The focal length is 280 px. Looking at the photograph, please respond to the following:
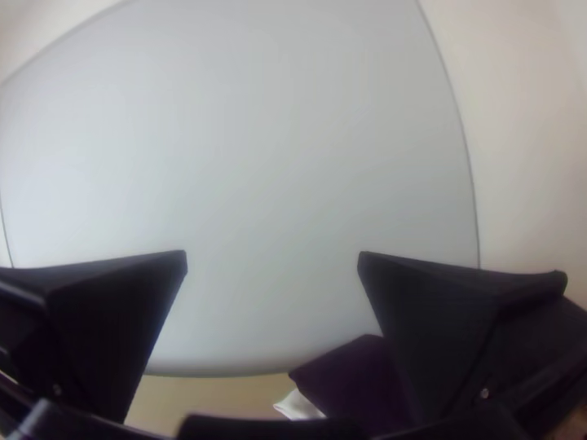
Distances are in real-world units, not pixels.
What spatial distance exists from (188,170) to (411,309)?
72.5cm

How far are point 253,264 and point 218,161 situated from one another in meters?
0.287

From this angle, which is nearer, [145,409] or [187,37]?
[145,409]

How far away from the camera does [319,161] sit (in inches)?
27.72

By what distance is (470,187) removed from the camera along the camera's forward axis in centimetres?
71.7

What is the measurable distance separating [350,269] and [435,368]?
69.3 centimetres

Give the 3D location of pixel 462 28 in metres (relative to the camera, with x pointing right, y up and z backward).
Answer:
(0.590, 0.614, -0.644)

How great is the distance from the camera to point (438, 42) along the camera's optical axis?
25.95 inches

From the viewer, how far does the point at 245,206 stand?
717mm

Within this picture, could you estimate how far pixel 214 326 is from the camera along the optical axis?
760mm

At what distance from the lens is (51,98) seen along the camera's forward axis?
681mm

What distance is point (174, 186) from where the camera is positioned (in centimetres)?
71.3

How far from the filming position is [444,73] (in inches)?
26.53

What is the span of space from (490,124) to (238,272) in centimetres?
86.8

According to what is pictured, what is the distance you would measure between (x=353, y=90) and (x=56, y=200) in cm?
105.1

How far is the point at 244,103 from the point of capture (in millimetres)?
686

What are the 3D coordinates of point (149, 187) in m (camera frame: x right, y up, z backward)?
(-0.406, 0.086, -0.715)

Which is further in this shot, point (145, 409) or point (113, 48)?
point (113, 48)

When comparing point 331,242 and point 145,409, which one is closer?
point 145,409

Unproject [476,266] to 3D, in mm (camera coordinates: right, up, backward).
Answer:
(583, -163, -749)

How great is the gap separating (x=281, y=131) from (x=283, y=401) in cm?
60.5
